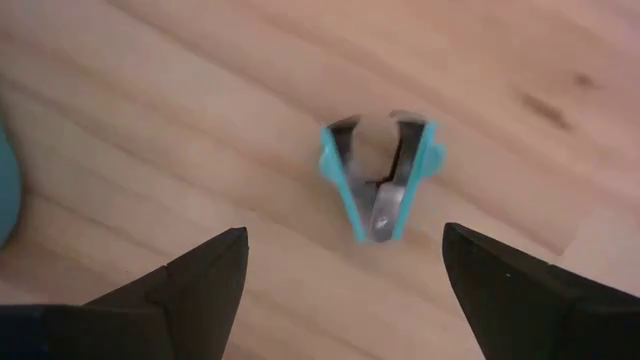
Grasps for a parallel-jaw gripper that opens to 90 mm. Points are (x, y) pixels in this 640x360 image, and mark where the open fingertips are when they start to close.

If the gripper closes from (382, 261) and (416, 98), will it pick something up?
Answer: Yes

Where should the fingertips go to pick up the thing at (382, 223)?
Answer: [[337, 251], [433, 102]]

